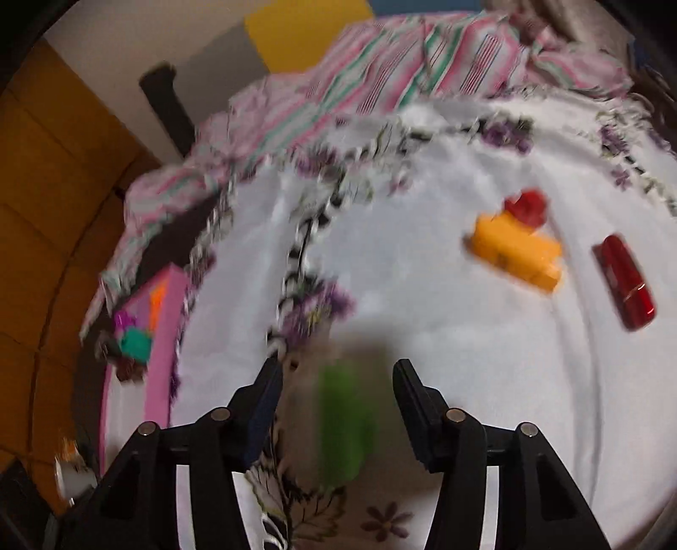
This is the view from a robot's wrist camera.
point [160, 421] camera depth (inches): 7.6
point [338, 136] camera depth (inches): 12.3
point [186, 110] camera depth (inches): 26.4
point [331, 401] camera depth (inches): 6.1
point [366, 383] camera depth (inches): 6.0
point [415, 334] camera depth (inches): 6.1
